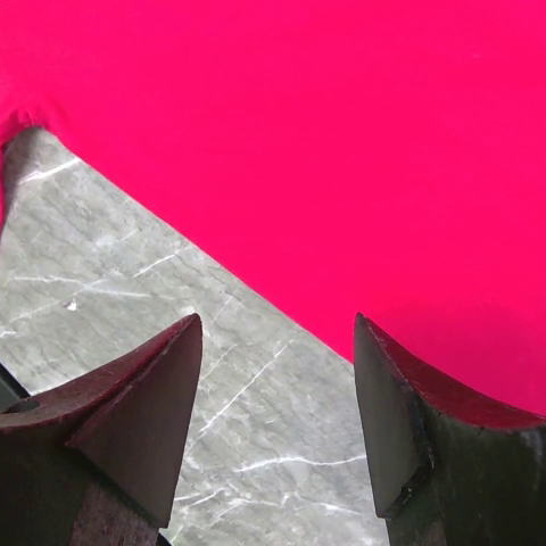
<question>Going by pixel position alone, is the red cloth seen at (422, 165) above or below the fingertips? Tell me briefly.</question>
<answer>In the 2D image, the red cloth seen at (422, 165) is above the fingertips.</answer>
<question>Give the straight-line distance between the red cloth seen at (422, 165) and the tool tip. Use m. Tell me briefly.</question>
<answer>Estimated at 0.130 m.</answer>
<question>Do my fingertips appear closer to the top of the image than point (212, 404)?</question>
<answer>Yes.</answer>
